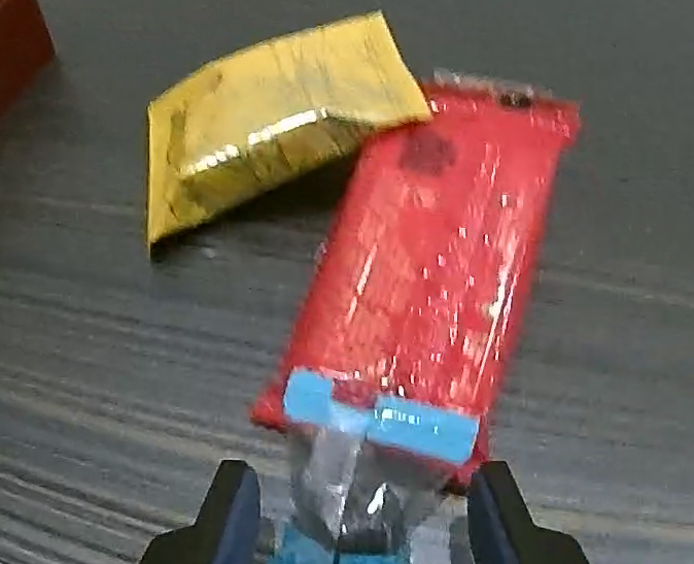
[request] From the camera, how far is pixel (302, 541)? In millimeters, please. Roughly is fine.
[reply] about 125mm
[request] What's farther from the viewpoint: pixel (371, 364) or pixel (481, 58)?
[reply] pixel (481, 58)
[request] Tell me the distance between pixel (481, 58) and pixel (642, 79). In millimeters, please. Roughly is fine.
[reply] about 72mm
